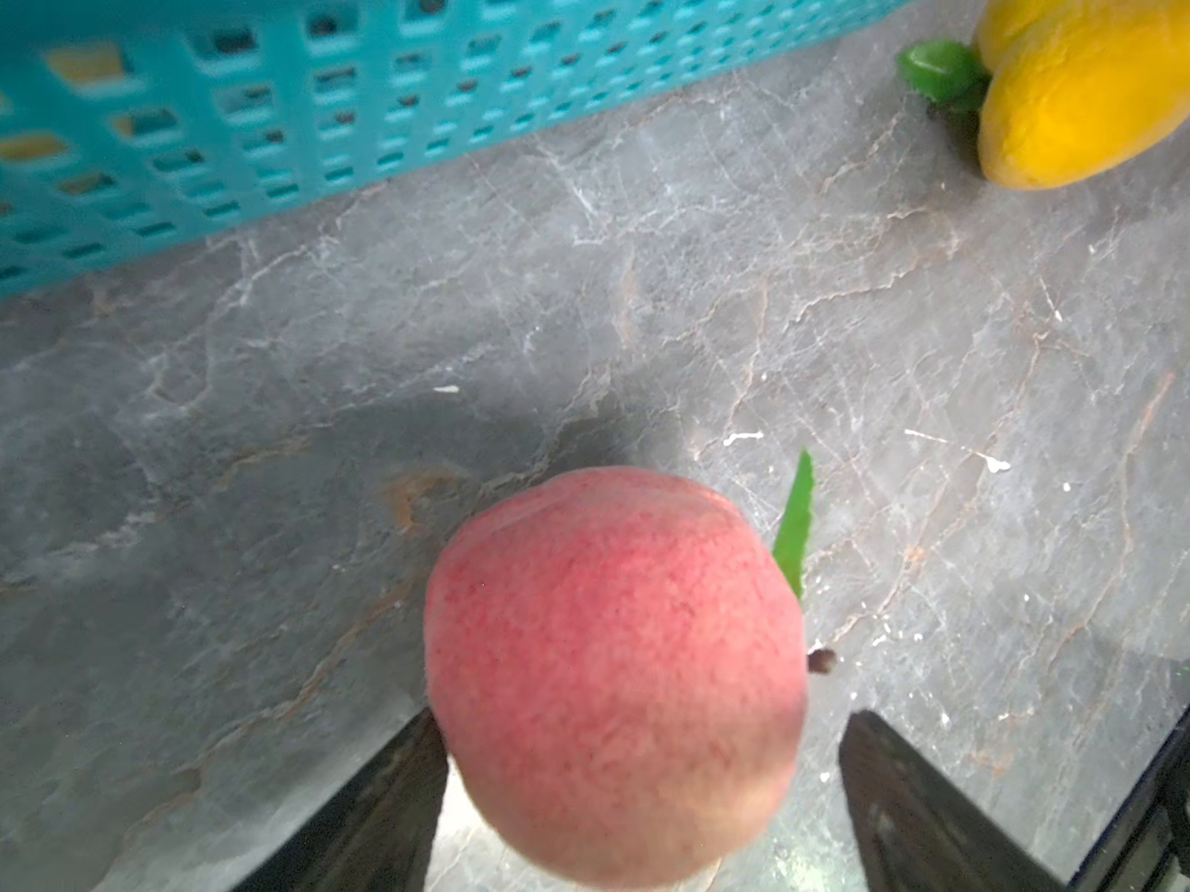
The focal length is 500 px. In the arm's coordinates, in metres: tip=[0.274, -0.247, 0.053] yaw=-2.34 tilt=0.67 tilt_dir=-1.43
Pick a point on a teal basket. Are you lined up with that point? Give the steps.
Teal basket: pixel (137, 125)
Going straight down, the gripper lands at: (642, 733)
Offset right in the image: about -0.074 m
Offset up in the image: about 0.090 m
Image right, in the arm's axes = (cos(yaw), sin(yaw)) = (cos(-2.34), sin(-2.34)) = (-0.696, -0.718)
Image up, in the arm's axes = (-sin(yaw), cos(yaw)) = (0.718, -0.696)
Move = offset right * image right + offset up * image up = -0.074 * (-0.696, -0.718) + 0.090 * (0.718, -0.696) = (0.116, -0.010) m
New position = tip + move = (0.274, -0.247) + (0.116, -0.010) = (0.390, -0.257) m
Length of the move = sqrt(0.116^2 + (-0.010)^2) = 0.116 m
Lined up (within 0.02 m)? 0.116 >= 0.02, so no
